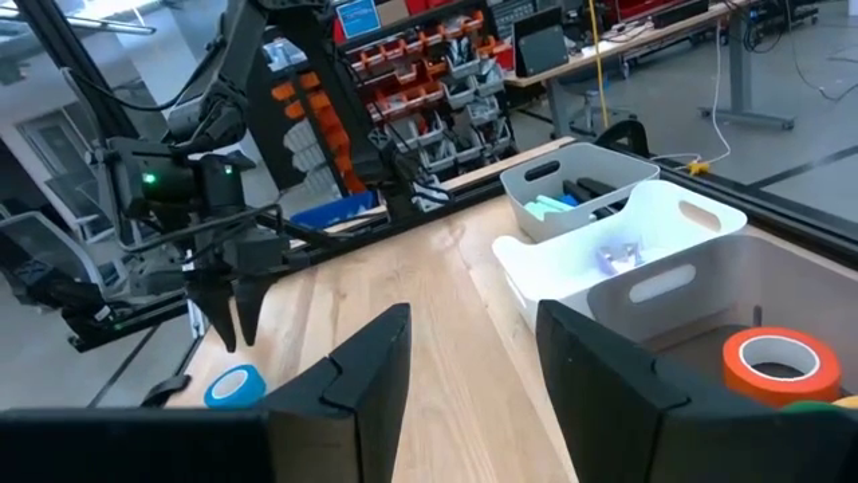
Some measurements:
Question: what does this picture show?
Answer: it's a gripper's view of a wooden work table with a robot arm, some plastic bins and rolls of tape in a workshop.

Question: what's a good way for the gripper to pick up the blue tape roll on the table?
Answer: grip it gently by its outer sides

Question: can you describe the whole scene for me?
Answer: a wooden table in a workshop has three plastic bins along its right side, holding things like markers and rolls of tape, with a blue roll of tape on the left. a black robot arm reaches over the table, and the dark jaws of another gripper are in the foreground. behind it are racks of orange and grey parts bins and another workbench.

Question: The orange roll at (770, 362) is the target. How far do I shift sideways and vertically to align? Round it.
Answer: right 23 centimetres / down 13 centimetres

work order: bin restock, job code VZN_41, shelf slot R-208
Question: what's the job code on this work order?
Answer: the job code is VZN_41.

